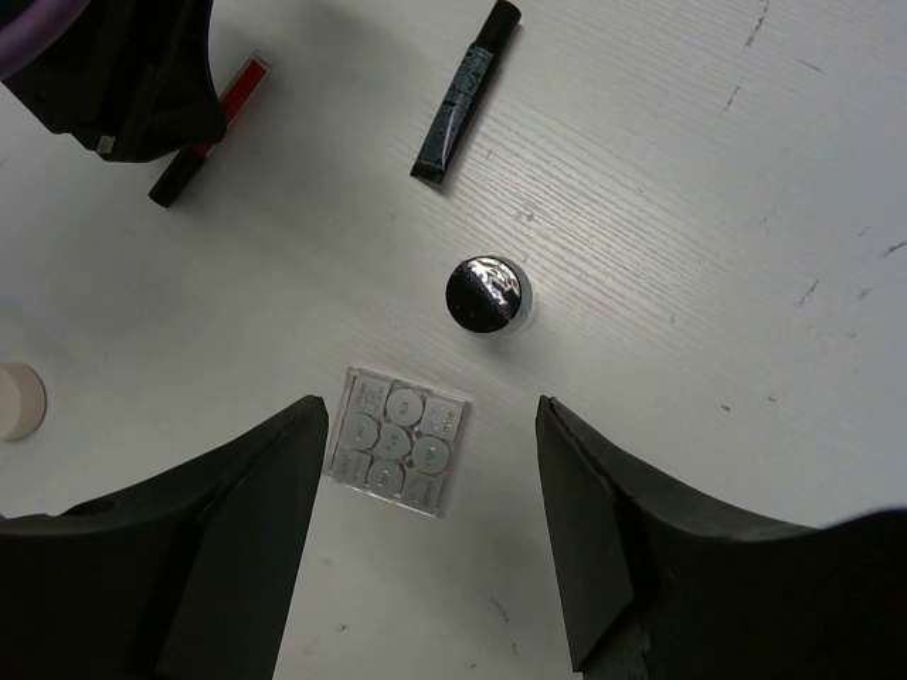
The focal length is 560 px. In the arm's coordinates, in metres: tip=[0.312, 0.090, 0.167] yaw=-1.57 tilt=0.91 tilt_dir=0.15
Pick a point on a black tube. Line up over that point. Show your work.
Black tube: at (479, 64)
Spot straight below the gripper: (493, 382)
Offset right in the picture ≈ -0.006 m
Offset up in the picture ≈ 0.163 m
Picture right, in the arm's axes = (cos(yaw), sin(yaw)) = (cos(-1.57), sin(-1.57)) = (0.001, -1.000)
Picture up, in the arm's axes = (-sin(yaw), cos(yaw)) = (1.000, 0.001)
Move = offset right · picture right + offset up · picture up = -0.006 · (0.001, -1.000) + 0.163 · (1.000, 0.001) = (0.163, 0.006) m
Target = tip + move = (0.312, 0.090) + (0.163, 0.006) = (0.475, 0.096) m
Distance to move = √(0.163² + 0.006²) = 0.163 m
Lined up to begin with (within 0.02 m)? 0.163 ≥ 0.02, so no
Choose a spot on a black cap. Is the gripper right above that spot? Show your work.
Black cap: at (483, 286)
Spot straight below the gripper: (493, 382)
Offset right in the picture ≈ 0.006 m
Offset up in the picture ≈ 0.040 m
Picture right, in the arm's axes = (cos(yaw), sin(yaw)) = (cos(-1.57), sin(-1.57)) = (0.001, -1.000)
Picture up, in the arm's axes = (-sin(yaw), cos(yaw)) = (1.000, 0.001)
Move = offset right · picture right + offset up · picture up = 0.006 · (0.001, -1.000) + 0.040 · (1.000, 0.001) = (0.040, -0.006) m
Target = tip + move = (0.312, 0.090) + (0.040, -0.006) = (0.352, 0.084) m
Distance to move = √(0.040² + (-0.006)²) = 0.040 m
Lined up (within 0.02 m)? 0.040 ≥ 0.02, so no
